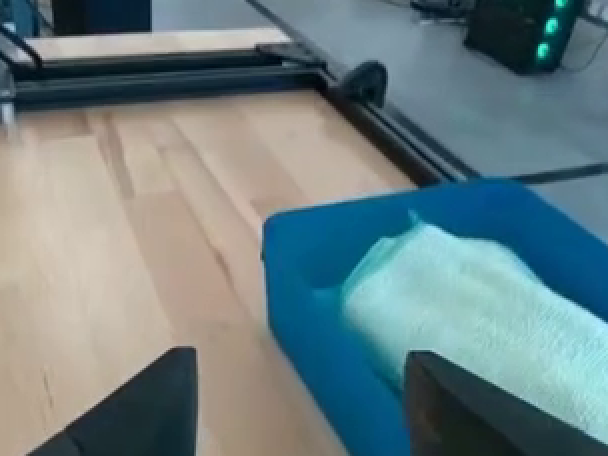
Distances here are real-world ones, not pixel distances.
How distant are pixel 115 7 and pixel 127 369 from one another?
98.93 inches

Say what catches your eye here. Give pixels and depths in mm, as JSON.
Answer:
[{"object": "bin", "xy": [551, 245], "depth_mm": 409}]

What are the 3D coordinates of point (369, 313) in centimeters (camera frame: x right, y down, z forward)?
(3.3, 4.4, 33.6)

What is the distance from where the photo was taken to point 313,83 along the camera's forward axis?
69.3 cm

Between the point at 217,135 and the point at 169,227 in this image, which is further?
the point at 217,135

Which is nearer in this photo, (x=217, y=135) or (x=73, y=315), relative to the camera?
(x=73, y=315)

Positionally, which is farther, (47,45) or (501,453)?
(47,45)

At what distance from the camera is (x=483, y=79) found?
10.625 ft

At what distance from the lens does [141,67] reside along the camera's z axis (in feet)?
2.15

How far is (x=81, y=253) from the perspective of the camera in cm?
42.4

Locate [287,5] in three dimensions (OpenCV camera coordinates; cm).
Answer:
(-10.8, -127.0, 381.8)

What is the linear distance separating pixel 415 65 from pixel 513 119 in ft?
2.07

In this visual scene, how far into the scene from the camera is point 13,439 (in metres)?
0.30

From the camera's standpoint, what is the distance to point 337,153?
582mm

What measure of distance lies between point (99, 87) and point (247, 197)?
206mm

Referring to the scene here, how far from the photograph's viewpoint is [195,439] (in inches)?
2.74

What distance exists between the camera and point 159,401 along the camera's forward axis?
80 millimetres

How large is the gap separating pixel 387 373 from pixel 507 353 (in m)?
0.06
